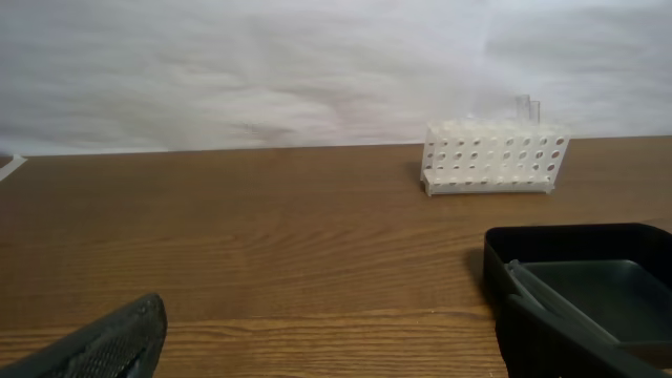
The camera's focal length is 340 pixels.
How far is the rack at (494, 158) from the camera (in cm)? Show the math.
True size ≈ 18.6 cm
Edge pixels: (424, 147), (568, 143)
Apparent size = √((568 − 424)² + (147 − 143)²) = 144 px
Distance = focal length × true size ÷ apparent size = 340 × 18.6 ÷ 144 = 43.9 cm
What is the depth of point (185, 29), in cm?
53.0
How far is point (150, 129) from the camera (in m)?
0.611
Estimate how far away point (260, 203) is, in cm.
48.0
